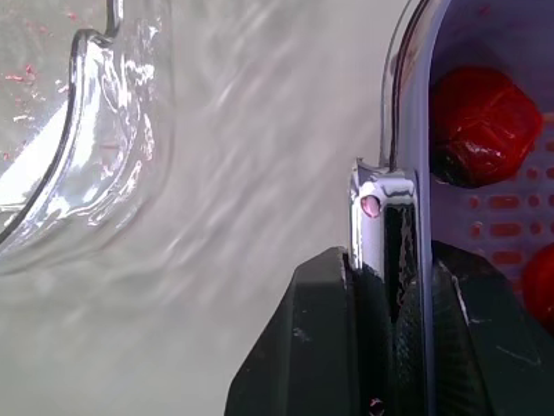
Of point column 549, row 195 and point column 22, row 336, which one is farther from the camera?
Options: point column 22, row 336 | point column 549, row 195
point column 22, row 336
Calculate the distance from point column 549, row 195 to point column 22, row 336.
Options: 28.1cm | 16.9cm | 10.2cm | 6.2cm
16.9cm
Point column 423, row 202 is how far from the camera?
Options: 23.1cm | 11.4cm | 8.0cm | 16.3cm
8.0cm
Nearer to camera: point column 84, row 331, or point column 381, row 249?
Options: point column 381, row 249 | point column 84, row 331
point column 381, row 249
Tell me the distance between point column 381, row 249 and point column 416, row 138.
1.8cm
